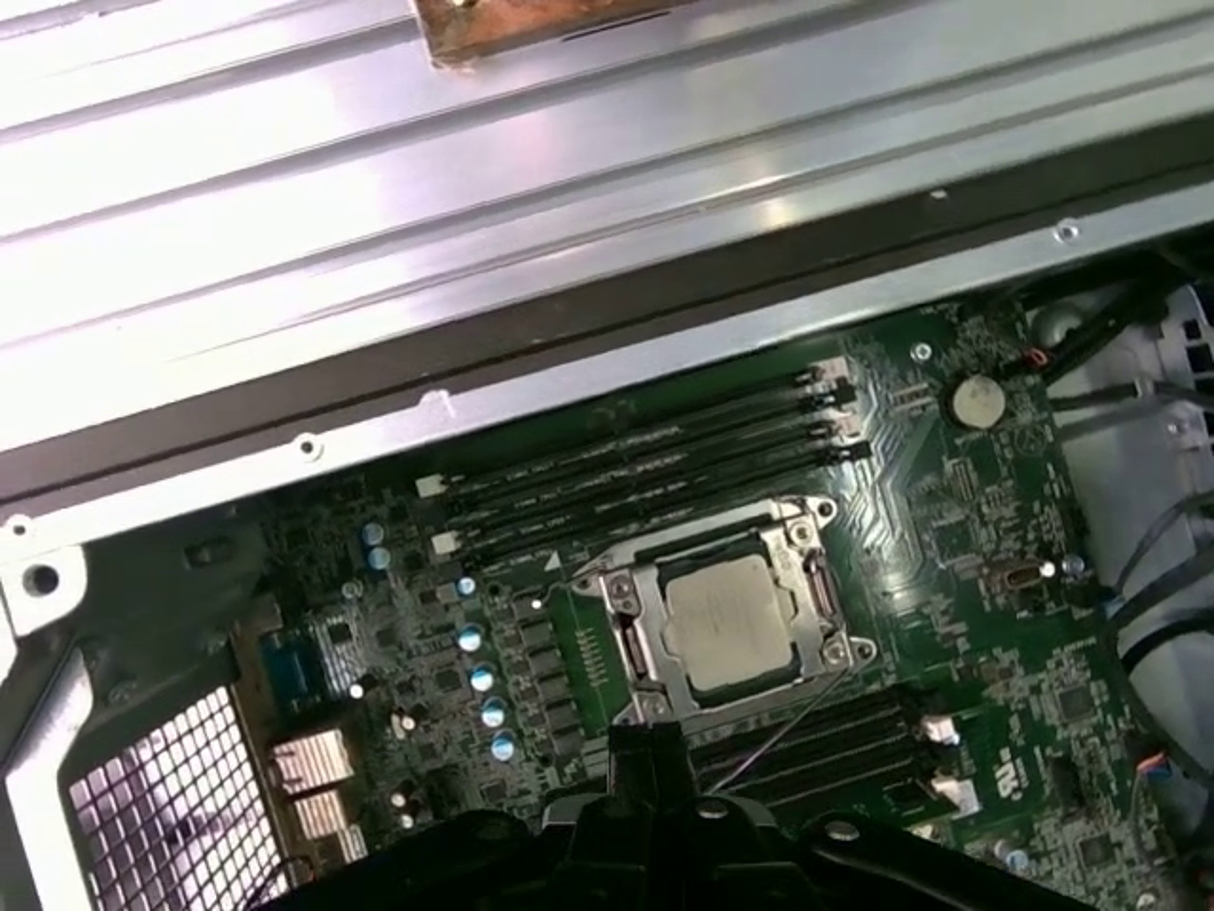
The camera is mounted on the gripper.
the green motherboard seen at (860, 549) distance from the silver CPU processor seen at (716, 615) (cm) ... 6
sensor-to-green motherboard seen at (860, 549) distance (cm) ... 28
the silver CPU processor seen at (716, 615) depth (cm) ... 27
